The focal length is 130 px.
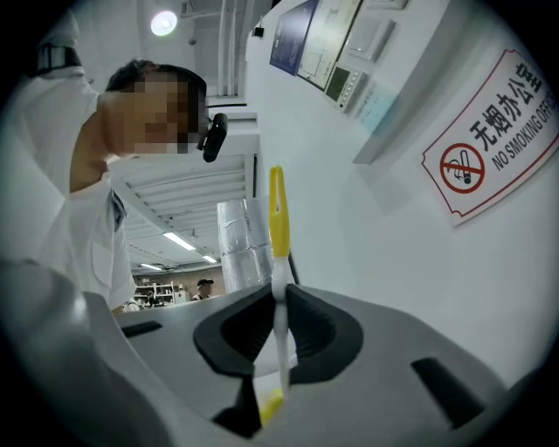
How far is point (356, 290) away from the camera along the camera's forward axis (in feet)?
0.969

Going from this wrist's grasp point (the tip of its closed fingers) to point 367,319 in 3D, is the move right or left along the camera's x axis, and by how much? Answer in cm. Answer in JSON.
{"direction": "right", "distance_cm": 5.1}

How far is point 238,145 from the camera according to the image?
1151mm

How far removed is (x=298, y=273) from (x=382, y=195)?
1.875ft

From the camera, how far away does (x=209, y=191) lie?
6.432 feet

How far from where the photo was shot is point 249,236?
28.68 inches

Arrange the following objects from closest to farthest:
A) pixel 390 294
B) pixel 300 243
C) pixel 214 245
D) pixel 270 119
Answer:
pixel 390 294 → pixel 300 243 → pixel 270 119 → pixel 214 245

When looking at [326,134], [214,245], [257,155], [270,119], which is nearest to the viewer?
[326,134]

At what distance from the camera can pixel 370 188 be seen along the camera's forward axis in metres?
0.240

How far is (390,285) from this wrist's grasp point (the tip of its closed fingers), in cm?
26.0

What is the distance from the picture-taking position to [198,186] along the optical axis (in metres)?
1.791

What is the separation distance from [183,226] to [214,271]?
3.567m

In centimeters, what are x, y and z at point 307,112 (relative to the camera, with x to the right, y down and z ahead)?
(9.3, -38.1, 38.4)

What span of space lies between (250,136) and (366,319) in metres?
1.390

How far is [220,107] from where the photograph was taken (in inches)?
42.82

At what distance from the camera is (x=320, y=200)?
41.5cm

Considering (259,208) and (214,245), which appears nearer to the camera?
(259,208)

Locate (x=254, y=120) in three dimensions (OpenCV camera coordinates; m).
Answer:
(-0.288, -1.072, 1.200)

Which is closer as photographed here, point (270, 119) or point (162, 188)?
point (270, 119)

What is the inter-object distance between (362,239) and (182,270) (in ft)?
22.121

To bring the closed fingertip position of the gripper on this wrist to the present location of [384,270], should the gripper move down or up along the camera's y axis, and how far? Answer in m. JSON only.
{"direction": "down", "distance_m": 0.050}

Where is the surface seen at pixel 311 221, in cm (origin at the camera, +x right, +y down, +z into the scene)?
(11.3, 0.5, 48.9)

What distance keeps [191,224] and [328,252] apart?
3.067 meters

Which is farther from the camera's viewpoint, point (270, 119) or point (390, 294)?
point (270, 119)

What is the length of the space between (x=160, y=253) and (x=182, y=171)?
369.5 centimetres

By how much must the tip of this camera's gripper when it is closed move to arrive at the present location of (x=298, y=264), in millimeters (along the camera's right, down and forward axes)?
(94, 181, 555)

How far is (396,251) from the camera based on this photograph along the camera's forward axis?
0.640 ft
